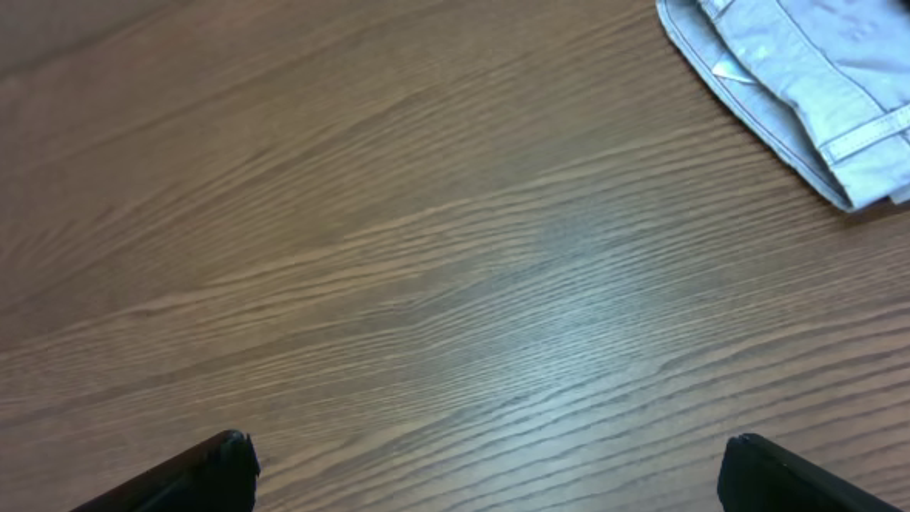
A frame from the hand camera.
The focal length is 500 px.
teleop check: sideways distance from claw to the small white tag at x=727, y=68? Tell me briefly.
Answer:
Maybe 17.2 centimetres right.
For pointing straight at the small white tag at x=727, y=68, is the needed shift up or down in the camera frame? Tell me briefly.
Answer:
Up, in the image.
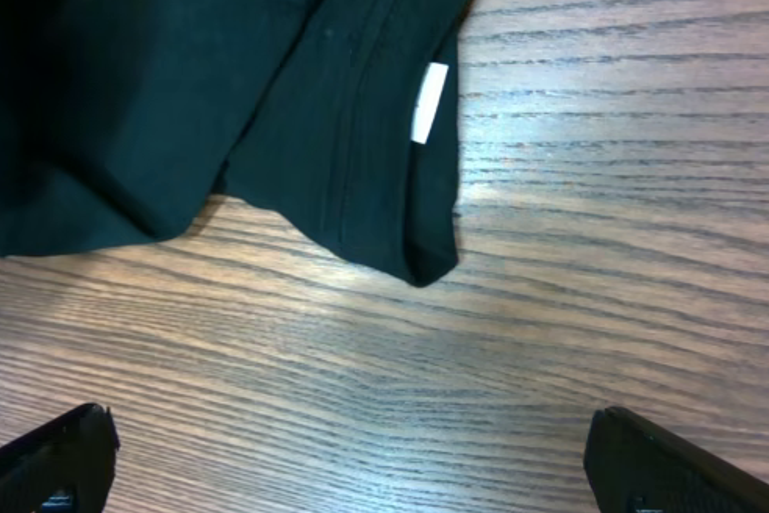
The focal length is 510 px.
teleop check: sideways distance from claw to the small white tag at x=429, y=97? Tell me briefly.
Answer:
Maybe 2.7 centimetres right.
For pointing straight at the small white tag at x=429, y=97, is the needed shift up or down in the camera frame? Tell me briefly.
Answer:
Up, in the image.
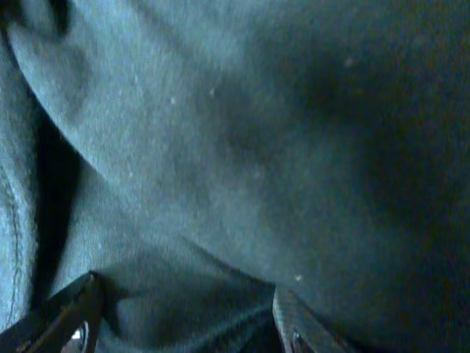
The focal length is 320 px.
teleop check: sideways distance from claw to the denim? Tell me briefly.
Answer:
Maybe 1.3 centimetres right.
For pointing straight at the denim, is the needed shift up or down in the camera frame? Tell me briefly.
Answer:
Up, in the image.
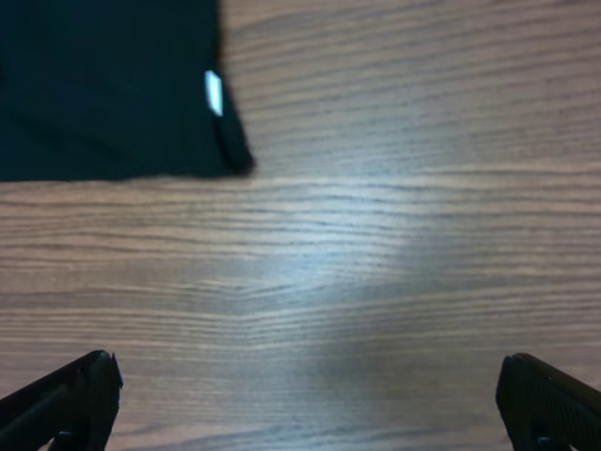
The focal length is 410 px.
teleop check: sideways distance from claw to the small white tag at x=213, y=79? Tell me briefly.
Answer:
Maybe 6.9 centimetres left.
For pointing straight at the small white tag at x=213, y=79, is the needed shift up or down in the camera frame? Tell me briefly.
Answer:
Up, in the image.
